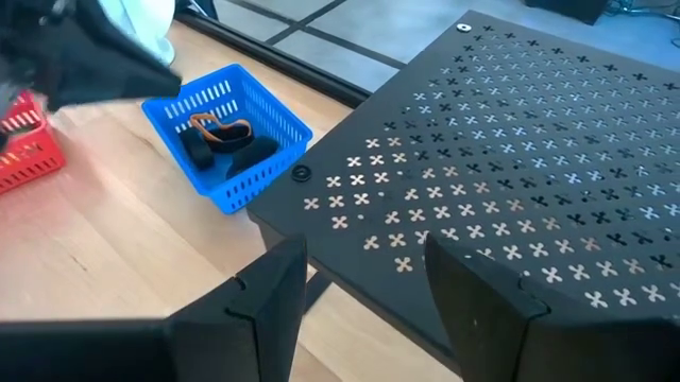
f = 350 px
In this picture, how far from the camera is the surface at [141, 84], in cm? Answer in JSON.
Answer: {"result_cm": 23.9}
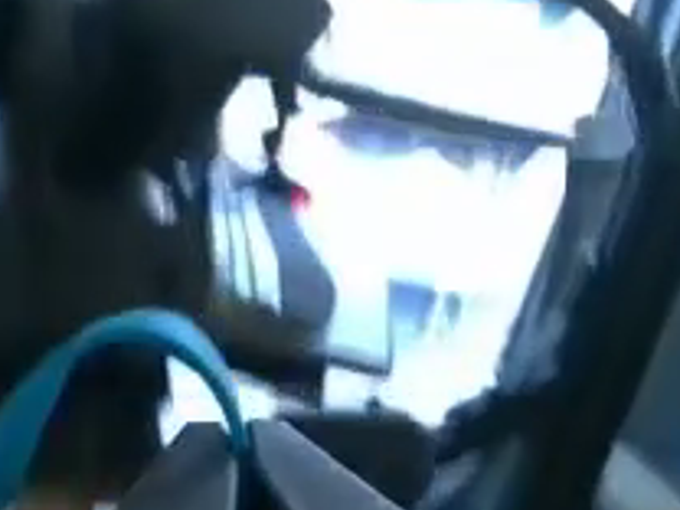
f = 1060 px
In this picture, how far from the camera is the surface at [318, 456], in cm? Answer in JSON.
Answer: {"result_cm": 9.6}
